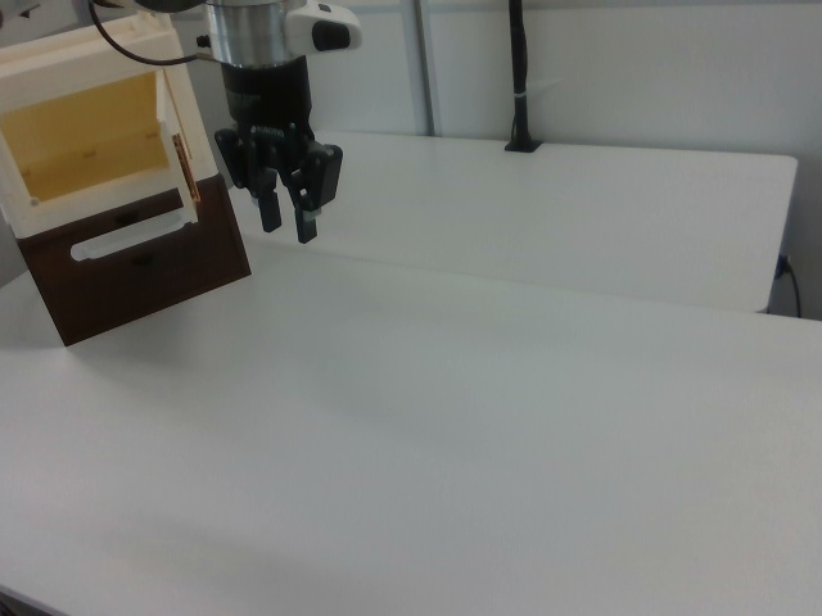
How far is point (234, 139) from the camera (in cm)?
76.3
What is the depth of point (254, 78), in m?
0.670
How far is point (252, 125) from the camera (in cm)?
69.5
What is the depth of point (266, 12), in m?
0.637
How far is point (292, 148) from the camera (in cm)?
71.6
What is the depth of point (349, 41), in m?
0.674
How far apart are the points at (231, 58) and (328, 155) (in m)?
0.116
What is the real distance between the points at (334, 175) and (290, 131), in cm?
5.6
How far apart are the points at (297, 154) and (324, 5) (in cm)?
13.2
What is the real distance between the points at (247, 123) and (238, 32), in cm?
8.2
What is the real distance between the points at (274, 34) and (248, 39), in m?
0.022
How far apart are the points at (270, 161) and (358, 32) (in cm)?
14.8
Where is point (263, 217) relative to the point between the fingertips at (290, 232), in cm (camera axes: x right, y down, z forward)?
-2.6, -1.5, -0.6
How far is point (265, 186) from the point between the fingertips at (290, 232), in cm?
5.2
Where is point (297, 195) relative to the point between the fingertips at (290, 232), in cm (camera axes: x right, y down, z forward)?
1.4, -3.1, -5.0
